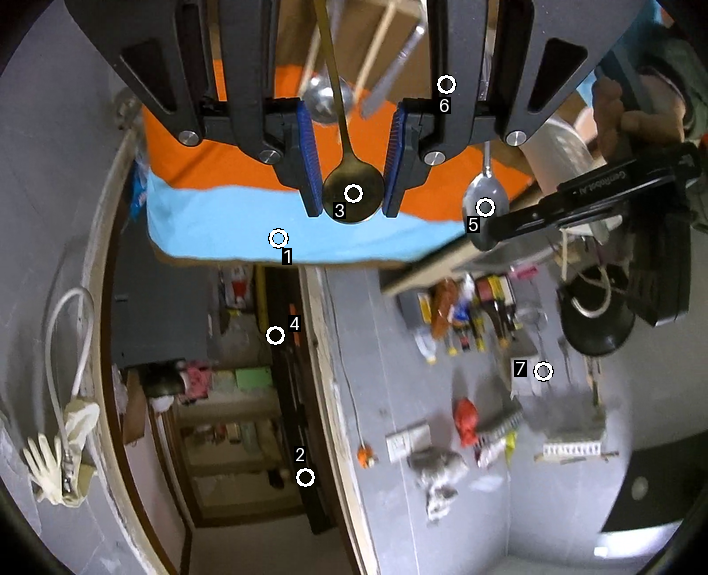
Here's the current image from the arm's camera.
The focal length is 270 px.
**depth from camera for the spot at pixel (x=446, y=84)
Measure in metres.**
0.05

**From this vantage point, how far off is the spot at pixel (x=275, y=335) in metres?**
1.58

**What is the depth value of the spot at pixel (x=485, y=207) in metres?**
0.18

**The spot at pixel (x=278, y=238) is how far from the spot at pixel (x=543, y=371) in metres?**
1.06

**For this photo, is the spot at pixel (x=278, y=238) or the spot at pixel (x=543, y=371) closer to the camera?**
spot at pixel (x=278, y=238)

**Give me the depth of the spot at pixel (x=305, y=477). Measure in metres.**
1.28

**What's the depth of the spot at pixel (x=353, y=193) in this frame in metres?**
0.11

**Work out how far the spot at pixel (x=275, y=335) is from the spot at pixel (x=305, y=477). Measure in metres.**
0.90

